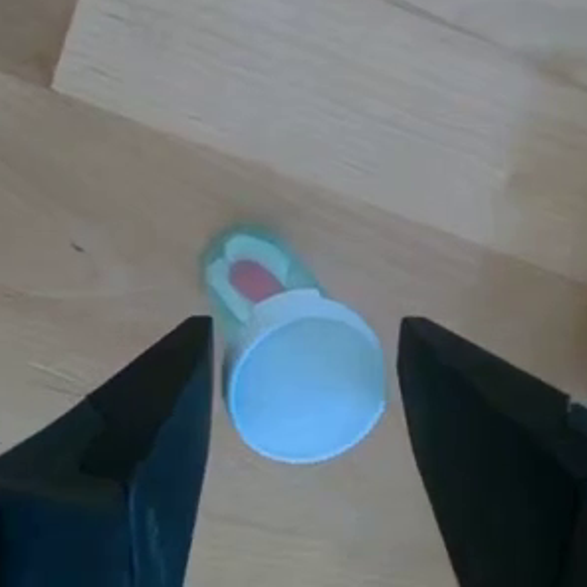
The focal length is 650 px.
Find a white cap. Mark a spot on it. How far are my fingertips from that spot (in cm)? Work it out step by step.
Where the fingertips would meet: at (317, 340), depth ~ 10.9 cm
White cap: at (306, 399), depth ~ 10.0 cm
Forward = object depth - fingertip depth = 10.0 - 10.9 = -0.9 cm
Right of the fingertips ~ -0.3 cm
Down from the fingertips ~ 0.8 cm
Total distance = sqrt(forward**2 + right**2 + down**2) = sqrt((-0.9)**2 + (-0.3)**2 + 0.8**2) = 1.2 cm
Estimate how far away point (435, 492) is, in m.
0.090
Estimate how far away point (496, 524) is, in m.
0.072
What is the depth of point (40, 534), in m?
0.035
